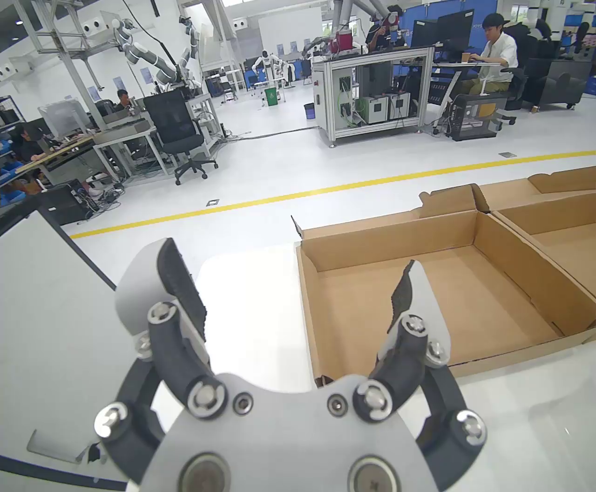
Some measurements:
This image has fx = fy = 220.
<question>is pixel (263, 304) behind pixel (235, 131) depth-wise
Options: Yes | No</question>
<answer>No</answer>
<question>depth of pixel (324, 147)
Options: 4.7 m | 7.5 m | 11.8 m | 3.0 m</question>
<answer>3.0 m</answer>
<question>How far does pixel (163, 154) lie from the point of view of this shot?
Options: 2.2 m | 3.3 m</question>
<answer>3.3 m</answer>
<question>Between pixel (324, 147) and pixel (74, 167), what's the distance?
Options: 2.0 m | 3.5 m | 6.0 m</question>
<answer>3.5 m</answer>
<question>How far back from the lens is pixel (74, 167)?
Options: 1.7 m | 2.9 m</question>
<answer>2.9 m</answer>
